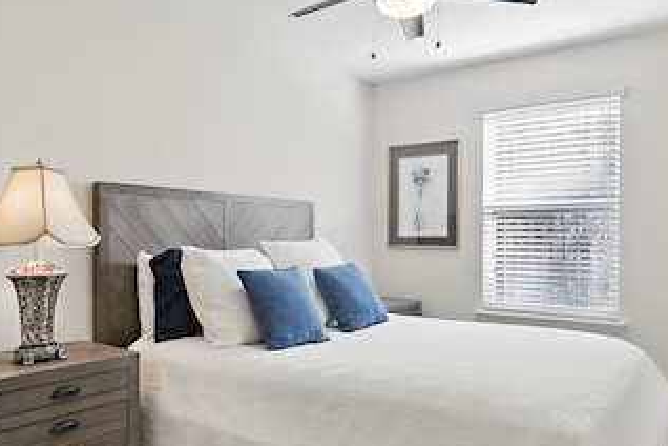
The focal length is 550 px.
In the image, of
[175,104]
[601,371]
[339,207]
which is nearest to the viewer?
[601,371]

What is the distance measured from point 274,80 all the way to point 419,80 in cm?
141

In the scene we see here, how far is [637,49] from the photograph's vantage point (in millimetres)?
3763

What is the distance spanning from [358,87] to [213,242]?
219 cm

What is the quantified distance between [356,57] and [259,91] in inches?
35.8

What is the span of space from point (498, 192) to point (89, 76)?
297cm

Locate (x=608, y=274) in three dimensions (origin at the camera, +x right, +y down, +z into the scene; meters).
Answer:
(1.88, 0.36, 3.84)

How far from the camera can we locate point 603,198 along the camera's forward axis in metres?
3.86

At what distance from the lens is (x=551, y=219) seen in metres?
4.06

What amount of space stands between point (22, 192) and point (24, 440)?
35.9 inches

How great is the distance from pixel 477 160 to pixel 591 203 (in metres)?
0.90

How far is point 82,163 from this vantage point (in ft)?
9.03

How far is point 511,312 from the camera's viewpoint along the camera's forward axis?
4.17m

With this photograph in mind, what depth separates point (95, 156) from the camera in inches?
111

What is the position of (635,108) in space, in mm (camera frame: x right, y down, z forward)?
(1998, -756, 3746)

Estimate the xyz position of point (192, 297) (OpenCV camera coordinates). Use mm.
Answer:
(-704, 371, 2703)

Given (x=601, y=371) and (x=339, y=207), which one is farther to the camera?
(x=339, y=207)

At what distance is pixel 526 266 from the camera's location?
417 cm

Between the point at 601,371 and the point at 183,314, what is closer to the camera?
the point at 601,371

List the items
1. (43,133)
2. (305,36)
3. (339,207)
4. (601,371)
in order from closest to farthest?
(601,371)
(43,133)
(305,36)
(339,207)

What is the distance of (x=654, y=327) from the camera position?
11.9ft

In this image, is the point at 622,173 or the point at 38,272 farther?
the point at 622,173

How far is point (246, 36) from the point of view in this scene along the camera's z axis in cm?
375
